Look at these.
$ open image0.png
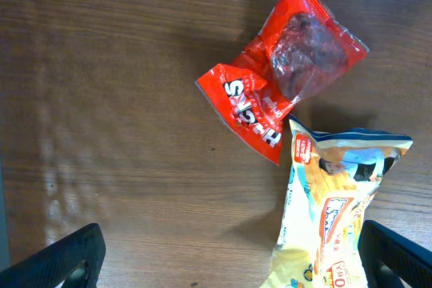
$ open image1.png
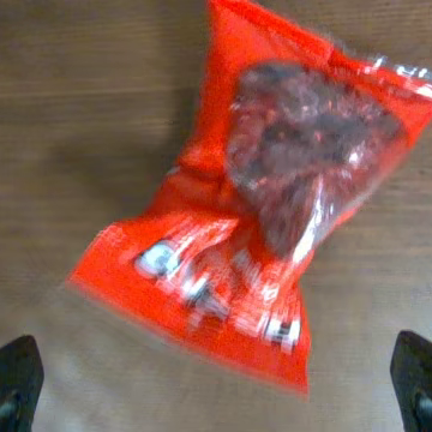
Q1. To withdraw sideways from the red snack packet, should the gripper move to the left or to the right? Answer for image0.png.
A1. left

